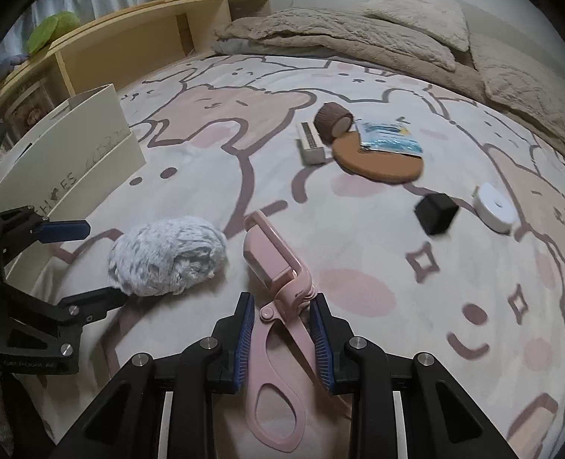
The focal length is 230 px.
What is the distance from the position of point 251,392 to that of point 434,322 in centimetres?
10.9

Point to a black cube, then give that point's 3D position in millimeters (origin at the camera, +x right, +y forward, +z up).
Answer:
[435, 212], at (108, 137, 13)

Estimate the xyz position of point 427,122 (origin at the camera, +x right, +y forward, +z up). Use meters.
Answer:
(0.214, 0.268, 0.162)

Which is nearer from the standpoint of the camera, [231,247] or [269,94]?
[231,247]

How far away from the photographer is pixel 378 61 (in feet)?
1.610

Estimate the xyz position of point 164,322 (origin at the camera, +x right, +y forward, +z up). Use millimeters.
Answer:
(-74, 123, -58)

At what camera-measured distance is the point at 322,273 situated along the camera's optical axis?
137 mm

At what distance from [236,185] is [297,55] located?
639 millimetres

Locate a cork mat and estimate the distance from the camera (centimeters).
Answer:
(381,160), 19.8 centimeters

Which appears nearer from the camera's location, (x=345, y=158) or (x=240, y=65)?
(x=345, y=158)

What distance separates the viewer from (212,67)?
1.757 feet

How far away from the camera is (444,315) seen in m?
0.108

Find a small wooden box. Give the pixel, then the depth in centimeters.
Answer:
[310, 144], 20.7 centimeters

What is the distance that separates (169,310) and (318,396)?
0.337 feet

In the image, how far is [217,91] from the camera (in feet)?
1.334

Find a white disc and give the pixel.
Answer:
(495, 208)

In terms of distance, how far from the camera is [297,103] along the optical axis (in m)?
0.330

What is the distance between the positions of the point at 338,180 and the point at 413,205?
2.69 inches

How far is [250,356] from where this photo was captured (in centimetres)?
9.9

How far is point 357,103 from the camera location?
1.021 feet

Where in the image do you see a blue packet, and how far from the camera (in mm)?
(389,137), 212 mm

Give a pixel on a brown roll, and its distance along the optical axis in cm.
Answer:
(332, 122), 21.9 cm

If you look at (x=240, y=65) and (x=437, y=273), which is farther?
(x=240, y=65)
